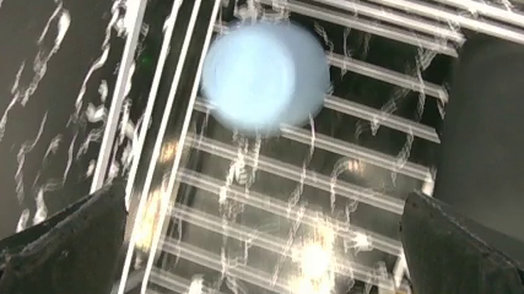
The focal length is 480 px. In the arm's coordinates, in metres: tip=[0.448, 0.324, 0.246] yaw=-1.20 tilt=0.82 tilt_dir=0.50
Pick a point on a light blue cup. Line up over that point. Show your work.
Light blue cup: pixel (266, 81)
Going straight down, the gripper lands at: (306, 146)
Gap right in the image ≈ -0.013 m
Gap up in the image ≈ 0.045 m
Image right, in the arm's axes = (cos(yaw), sin(yaw)) = (cos(-1.20), sin(-1.20)) = (0.362, -0.932)
Image up, in the arm's axes = (-sin(yaw), cos(yaw)) = (0.932, 0.362)
Move = gap right * image right + gap up * image up = -0.013 * (0.362, -0.932) + 0.045 * (0.932, 0.362) = (0.037, 0.028) m
New position = tip + move = (0.448, 0.324) + (0.037, 0.028) = (0.485, 0.352) m
Distance to move = sqrt(0.037^2 + 0.028^2) = 0.046 m
Already lined up (within 0.02 m)? 0.046 >= 0.02, so no
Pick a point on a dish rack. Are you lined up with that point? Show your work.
Dish rack: pixel (264, 240)
Going straight down, the gripper lands at: (306, 146)
Gap right in the image ≈ -0.036 m
Gap up in the image ≈ -0.078 m
Image right, in the arm's axes = (cos(yaw), sin(yaw)) = (cos(-1.20), sin(-1.20)) = (0.362, -0.932)
Image up, in the arm's axes = (-sin(yaw), cos(yaw)) = (0.932, 0.362)
Move = gap right * image right + gap up * image up = -0.036 * (0.362, -0.932) + (-0.078) * (0.932, 0.362) = (-0.086, 0.005) m
New position = tip + move = (0.448, 0.324) + (-0.086, 0.005) = (0.362, 0.329) m
Distance to move = sqrt((-0.086)^2 + 0.005^2) = 0.086 m
Lined up (within 0.02 m)? 0.086 >= 0.02, so no
